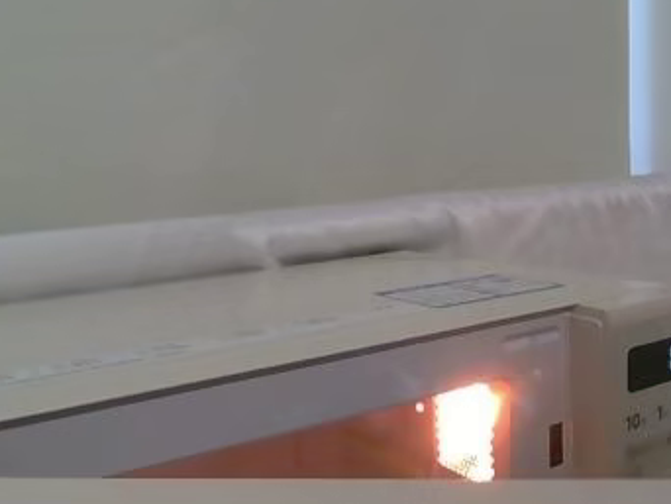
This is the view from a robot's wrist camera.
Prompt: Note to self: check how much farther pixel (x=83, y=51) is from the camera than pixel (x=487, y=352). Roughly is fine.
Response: 11 inches

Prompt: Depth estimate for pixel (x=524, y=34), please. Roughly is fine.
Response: 35 inches

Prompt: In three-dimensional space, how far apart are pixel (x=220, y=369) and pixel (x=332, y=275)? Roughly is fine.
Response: 10 inches

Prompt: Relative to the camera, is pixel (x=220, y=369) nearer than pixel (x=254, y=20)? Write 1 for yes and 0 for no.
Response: 1

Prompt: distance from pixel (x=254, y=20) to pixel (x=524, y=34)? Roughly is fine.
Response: 13 inches

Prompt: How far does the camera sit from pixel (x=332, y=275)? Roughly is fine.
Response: 21 inches

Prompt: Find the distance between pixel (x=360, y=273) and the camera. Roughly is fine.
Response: 21 inches

